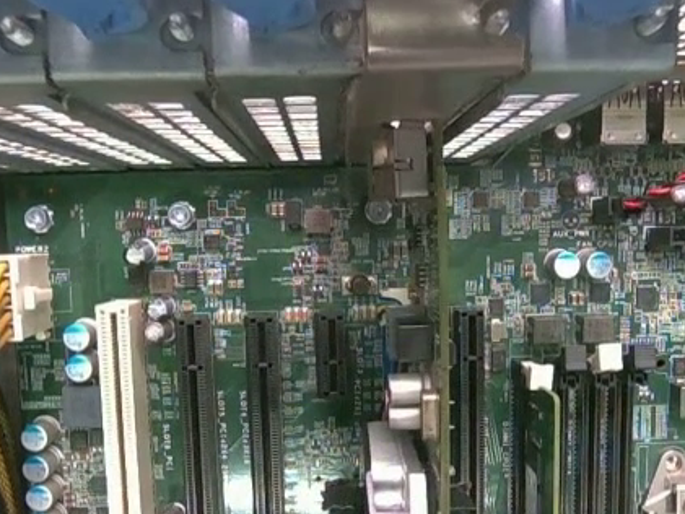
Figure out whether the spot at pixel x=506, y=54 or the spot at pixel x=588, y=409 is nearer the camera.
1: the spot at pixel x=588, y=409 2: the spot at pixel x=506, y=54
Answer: 2
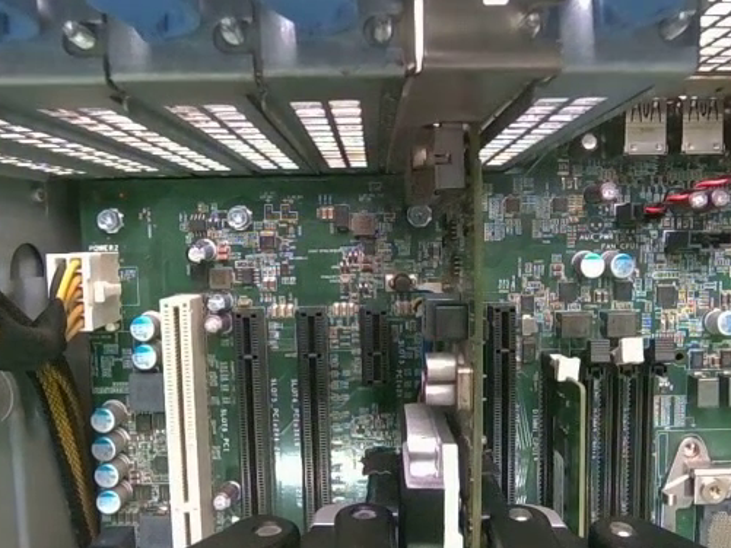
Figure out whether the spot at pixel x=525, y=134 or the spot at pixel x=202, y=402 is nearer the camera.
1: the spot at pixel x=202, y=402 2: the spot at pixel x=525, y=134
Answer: 2
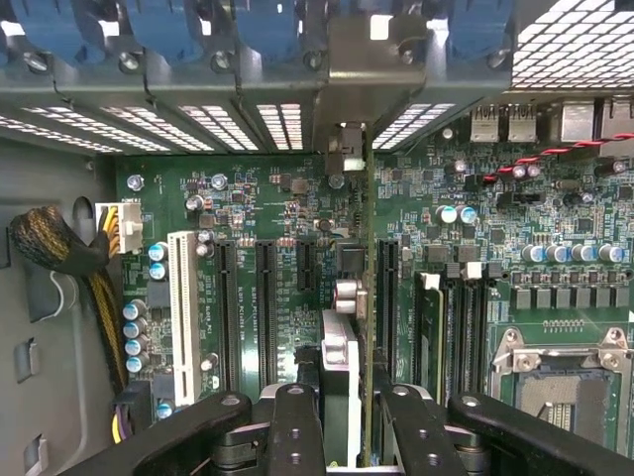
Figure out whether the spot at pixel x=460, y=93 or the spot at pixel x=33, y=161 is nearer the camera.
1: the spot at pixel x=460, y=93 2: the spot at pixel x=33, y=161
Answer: 1
